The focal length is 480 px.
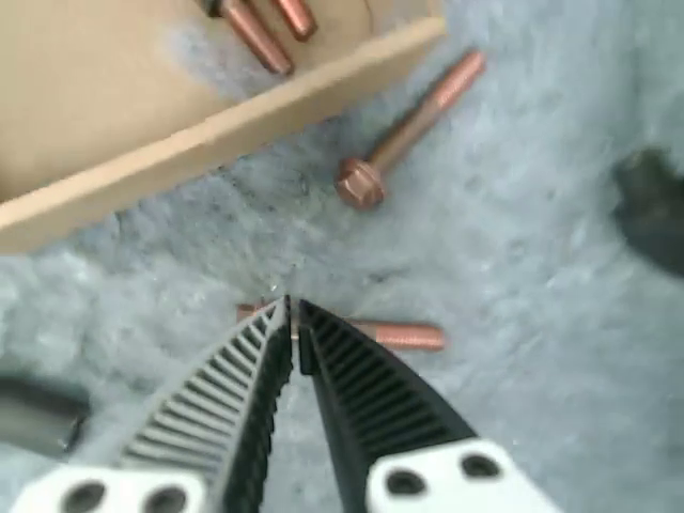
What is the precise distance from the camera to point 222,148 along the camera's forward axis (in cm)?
13.3

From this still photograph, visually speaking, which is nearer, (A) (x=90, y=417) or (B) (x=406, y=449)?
(B) (x=406, y=449)

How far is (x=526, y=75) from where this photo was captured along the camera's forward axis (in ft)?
0.527

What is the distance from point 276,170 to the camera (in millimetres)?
159

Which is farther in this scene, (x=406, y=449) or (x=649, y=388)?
(x=649, y=388)

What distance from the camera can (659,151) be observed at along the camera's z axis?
16.4 cm

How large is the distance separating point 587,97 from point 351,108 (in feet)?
0.260

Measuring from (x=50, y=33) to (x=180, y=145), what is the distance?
7.7 cm

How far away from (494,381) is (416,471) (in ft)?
0.331

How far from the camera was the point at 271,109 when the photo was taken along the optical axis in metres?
0.122

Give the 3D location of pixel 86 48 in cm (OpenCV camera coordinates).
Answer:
(-8.1, -6.8, 15.4)

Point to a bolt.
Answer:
[401,337]

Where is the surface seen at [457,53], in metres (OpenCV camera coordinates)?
(0.038, -0.068, 0.159)

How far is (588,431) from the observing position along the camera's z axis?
16.7 cm

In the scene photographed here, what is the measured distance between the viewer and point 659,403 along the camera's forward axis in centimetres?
16.9

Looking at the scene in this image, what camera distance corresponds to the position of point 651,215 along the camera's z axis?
15.4 centimetres

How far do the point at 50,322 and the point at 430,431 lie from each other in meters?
0.130
